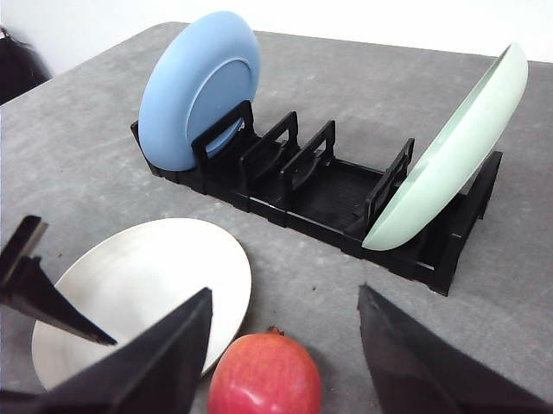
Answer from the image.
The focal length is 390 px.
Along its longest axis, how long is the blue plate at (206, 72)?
Approx. 0.174 metres.
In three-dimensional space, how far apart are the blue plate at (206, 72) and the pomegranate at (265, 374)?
Approx. 0.288 metres.
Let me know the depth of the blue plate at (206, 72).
Approx. 0.392 metres.
